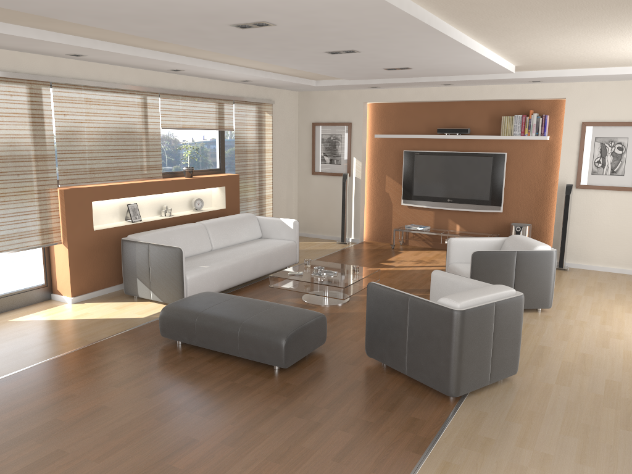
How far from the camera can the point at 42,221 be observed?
548 centimetres

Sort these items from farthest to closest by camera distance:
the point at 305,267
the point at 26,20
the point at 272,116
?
1. the point at 272,116
2. the point at 305,267
3. the point at 26,20

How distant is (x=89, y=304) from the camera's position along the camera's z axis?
5.74 metres

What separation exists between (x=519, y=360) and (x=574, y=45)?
2.85m

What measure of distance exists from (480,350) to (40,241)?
432 cm

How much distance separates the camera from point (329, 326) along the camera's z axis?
5.16m

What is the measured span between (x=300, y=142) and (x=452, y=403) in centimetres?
655

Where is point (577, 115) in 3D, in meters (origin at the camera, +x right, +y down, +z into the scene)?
(3.51, -1.62, 7.33)

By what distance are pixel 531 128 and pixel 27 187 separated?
6395mm

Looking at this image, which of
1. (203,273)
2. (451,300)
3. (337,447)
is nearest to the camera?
(337,447)

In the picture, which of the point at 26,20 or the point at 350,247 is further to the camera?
the point at 350,247

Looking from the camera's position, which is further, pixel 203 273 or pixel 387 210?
pixel 387 210

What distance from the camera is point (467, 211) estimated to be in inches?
335

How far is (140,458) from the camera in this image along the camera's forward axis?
3027 millimetres

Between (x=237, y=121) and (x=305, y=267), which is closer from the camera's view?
(x=305, y=267)

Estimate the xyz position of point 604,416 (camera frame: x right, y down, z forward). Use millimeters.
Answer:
(1872, 1163, 3552)

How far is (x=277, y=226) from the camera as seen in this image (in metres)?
7.45

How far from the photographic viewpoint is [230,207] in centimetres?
793

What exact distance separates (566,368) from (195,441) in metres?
2.88

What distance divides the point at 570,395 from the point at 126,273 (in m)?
4.40

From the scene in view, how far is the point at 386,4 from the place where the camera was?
313cm

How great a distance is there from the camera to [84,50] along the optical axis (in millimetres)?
4988

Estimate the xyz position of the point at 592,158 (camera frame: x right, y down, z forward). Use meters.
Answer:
(3.69, -1.05, 7.32)
